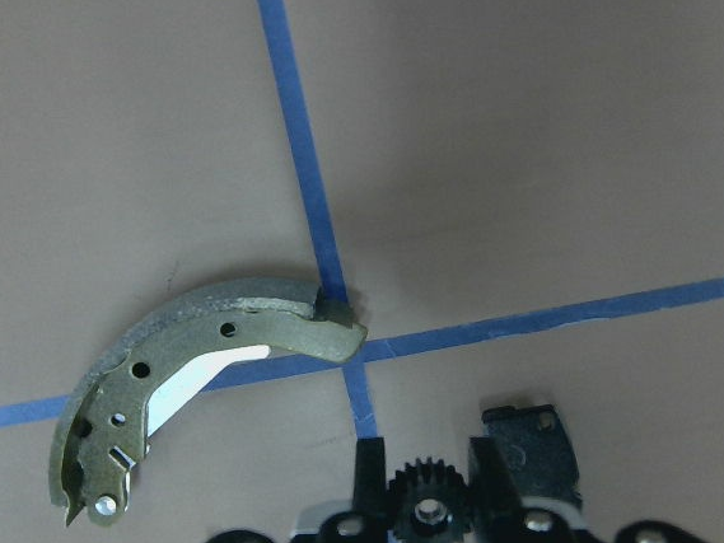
The actual distance between point x=383, y=288 and point x=180, y=192 is close to 9.7 centimeters.
The camera is separated from point x=383, y=288 by 26.5 centimeters.
Point x=494, y=36 sits 24.0 centimeters from the camera.
The segment joining point x=201, y=29 and point x=149, y=55 has a length of 2.4 centimeters.
The distance separating point x=625, y=151 and point x=400, y=33 is roughly 10.9 centimeters.
Point x=149, y=55 has a depth from the camera of 24.2 centimeters.
Along the camera's viewing axis, point x=180, y=192 is 25.5 centimeters out.
